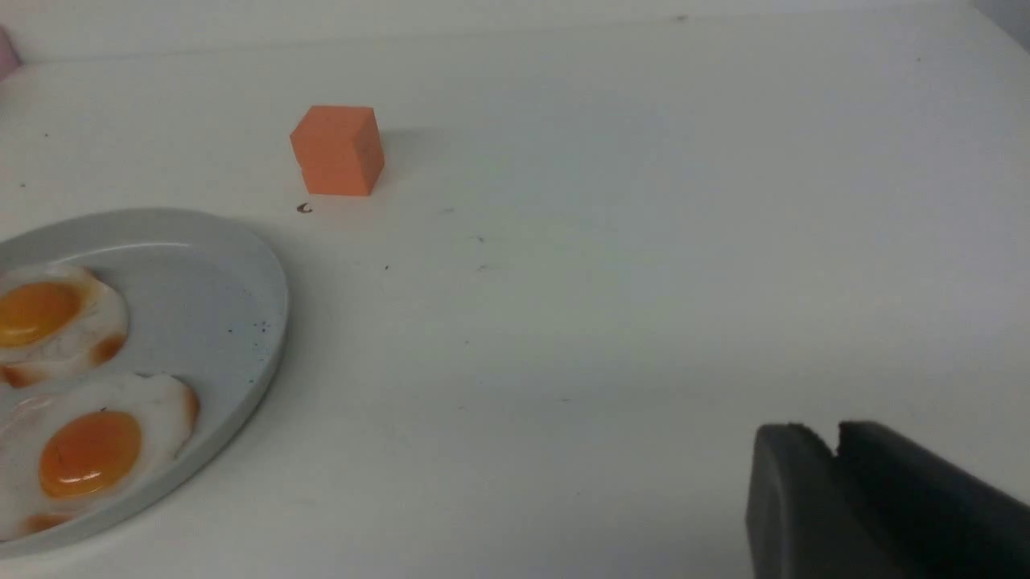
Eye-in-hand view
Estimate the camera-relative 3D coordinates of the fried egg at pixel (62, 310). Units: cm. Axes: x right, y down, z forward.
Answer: (-21.2, 0.4, 33.2)
